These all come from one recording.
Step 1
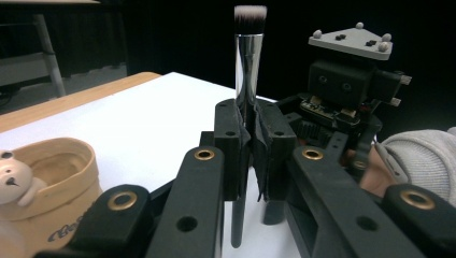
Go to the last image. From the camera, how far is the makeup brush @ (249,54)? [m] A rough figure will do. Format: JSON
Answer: {"answer_m": 0.09}
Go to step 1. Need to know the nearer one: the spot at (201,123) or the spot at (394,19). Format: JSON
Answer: {"answer": "spot at (201,123)"}
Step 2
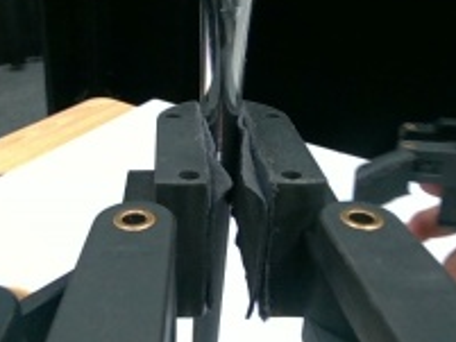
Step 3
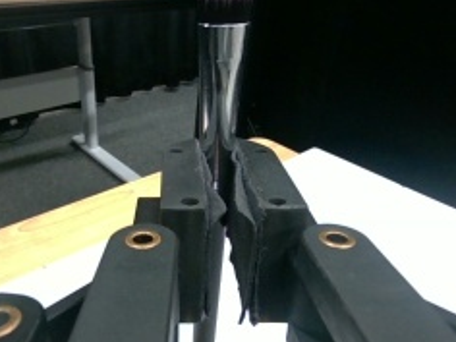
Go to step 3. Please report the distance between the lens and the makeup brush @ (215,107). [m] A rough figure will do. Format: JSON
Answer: {"answer_m": 0.10}
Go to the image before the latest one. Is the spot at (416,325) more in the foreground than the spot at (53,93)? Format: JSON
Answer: {"answer": true}
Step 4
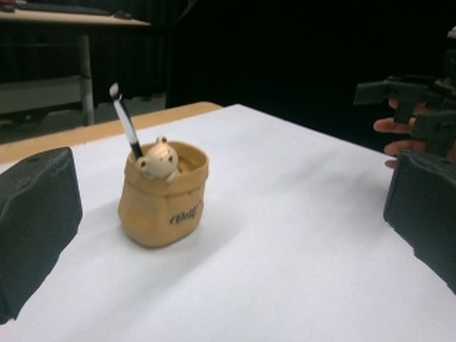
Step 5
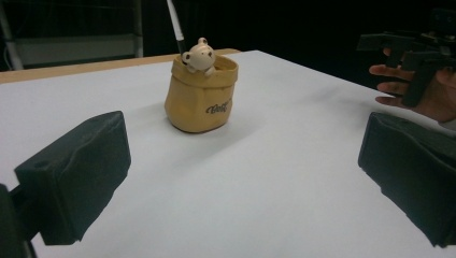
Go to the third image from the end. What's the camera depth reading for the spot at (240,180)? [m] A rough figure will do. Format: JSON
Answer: {"answer_m": 0.10}
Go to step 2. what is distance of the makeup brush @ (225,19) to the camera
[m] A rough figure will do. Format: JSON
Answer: {"answer_m": 0.09}
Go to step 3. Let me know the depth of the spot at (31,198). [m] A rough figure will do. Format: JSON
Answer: {"answer_m": 1.51}
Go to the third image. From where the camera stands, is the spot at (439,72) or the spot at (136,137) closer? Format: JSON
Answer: {"answer": "spot at (439,72)"}
